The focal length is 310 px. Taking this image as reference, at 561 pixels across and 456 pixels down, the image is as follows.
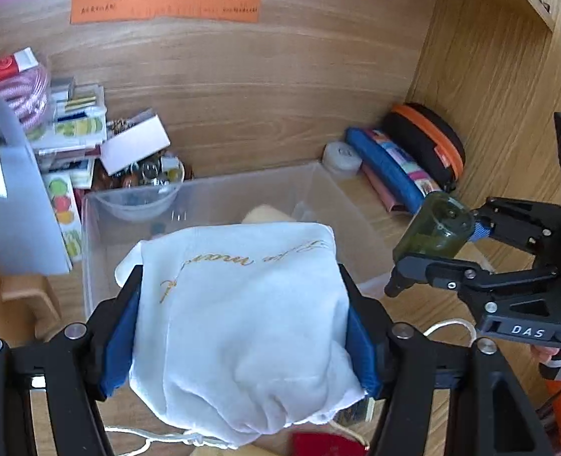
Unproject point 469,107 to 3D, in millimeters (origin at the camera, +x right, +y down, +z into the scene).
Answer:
(305, -175, 393)

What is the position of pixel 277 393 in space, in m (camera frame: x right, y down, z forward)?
(0.000, 0.043, 0.071)

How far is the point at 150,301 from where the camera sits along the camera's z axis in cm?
9.2

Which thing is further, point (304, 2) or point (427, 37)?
point (427, 37)

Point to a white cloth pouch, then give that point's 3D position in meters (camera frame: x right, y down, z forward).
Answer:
(246, 318), at (-0.009, 0.026, 0.086)

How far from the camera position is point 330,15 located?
12.83 inches

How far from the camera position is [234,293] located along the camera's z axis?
0.298 feet

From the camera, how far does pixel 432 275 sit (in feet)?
0.559

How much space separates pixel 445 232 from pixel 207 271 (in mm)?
142

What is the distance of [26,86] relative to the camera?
0.165 metres

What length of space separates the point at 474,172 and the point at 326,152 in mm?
249

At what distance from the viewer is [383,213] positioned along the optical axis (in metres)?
0.442

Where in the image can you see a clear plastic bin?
[341,198]

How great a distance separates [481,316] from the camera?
0.437ft

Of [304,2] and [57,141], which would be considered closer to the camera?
[57,141]

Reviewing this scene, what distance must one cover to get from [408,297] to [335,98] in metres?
0.301

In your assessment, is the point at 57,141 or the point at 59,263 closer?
the point at 57,141

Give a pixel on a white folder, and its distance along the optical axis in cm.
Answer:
(16,208), 18.7 cm

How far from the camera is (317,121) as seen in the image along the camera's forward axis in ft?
1.478

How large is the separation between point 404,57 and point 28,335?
608 millimetres
